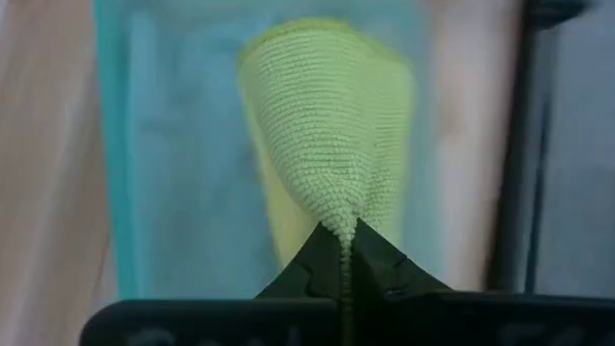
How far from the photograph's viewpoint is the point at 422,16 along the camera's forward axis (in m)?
0.326

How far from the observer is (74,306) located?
19.5cm

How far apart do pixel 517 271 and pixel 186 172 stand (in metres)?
0.348

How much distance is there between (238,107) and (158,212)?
90 millimetres

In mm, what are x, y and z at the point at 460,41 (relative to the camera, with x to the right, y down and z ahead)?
(160, -138, 349)

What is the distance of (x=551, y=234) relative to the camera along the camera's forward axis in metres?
0.376

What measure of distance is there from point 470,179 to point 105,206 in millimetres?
327

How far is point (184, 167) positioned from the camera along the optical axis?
0.222 metres

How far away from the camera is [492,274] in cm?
34.8

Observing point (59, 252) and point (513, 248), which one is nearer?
point (59, 252)

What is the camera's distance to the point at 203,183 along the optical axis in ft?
0.742

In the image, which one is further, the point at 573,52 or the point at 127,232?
the point at 573,52

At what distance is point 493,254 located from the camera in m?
0.351

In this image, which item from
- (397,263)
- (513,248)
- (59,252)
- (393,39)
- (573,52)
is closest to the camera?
(397,263)

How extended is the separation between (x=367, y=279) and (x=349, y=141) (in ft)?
0.210

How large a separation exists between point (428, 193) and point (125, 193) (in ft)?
0.842

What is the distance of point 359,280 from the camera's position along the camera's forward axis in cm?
7.7

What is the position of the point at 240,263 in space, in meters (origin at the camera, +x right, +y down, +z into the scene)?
(-0.047, 0.063, 0.233)

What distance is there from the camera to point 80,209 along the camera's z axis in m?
0.199

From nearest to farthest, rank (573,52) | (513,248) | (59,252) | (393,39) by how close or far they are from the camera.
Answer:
1. (59,252)
2. (393,39)
3. (513,248)
4. (573,52)

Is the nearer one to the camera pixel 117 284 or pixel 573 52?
pixel 117 284

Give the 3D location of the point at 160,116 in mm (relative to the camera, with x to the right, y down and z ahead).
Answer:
(-98, -38, 218)

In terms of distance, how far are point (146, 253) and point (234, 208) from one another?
0.063 metres
